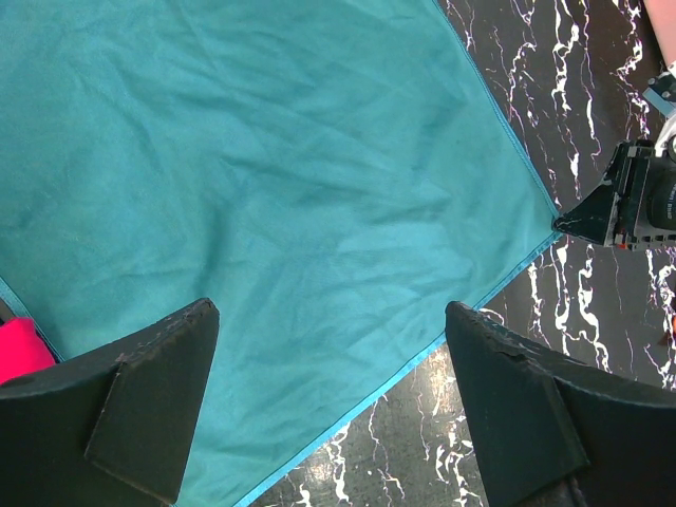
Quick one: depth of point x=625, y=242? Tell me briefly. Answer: The distance from the camera to point x=625, y=242 is 0.374 m.
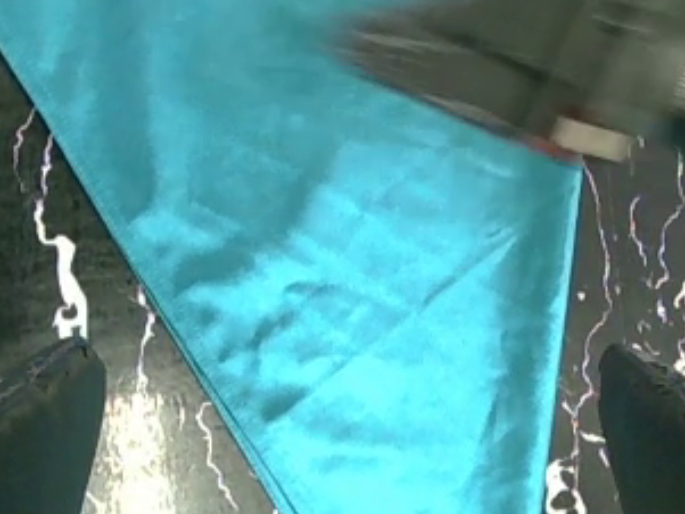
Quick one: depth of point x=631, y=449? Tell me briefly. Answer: The distance from the camera to point x=631, y=449 is 0.132 m.
